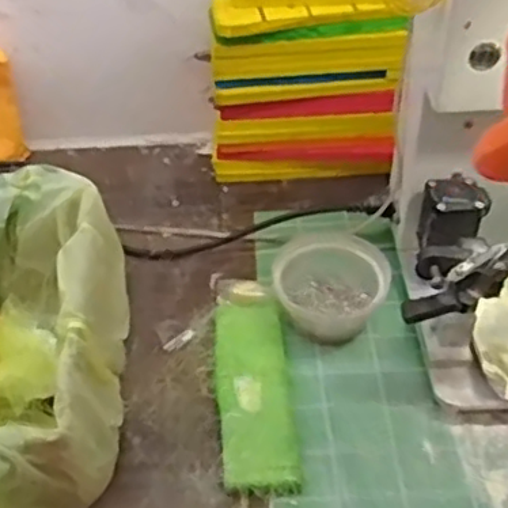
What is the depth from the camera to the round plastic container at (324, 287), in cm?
66.7
